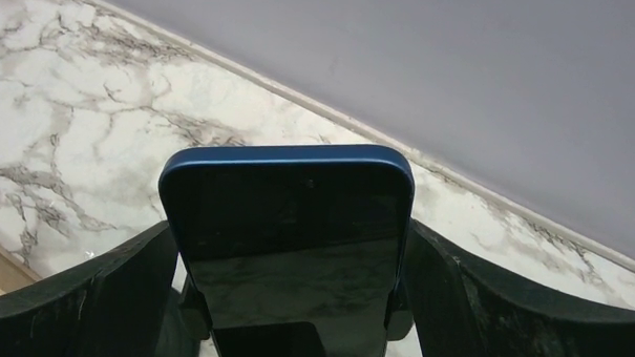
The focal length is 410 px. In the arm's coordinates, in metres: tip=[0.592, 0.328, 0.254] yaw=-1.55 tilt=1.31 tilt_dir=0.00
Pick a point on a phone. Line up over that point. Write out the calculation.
Phone: at (289, 232)
Spot straight below the gripper: (288, 228)
Gap right in the picture ≈ 0.000 m
Gap up in the picture ≈ -0.010 m
Picture right, in the arm's axes = (cos(yaw), sin(yaw)) = (cos(-1.55), sin(-1.55)) = (0.021, -1.000)
Picture up, in the arm's axes = (-sin(yaw), cos(yaw)) = (1.000, 0.021)
Move = gap right · picture right + gap up · picture up = 0.000 · (0.021, -1.000) + (-0.010) · (1.000, 0.021) = (-0.010, 0.000) m
Goal = tip + move = (0.592, 0.328) + (-0.010, 0.000) = (0.582, 0.328) m
Length of the move = √((-0.010)² + 0.000²) = 0.010 m
Lined up already (within 0.02 m)? 0.010 < 0.02, so yes
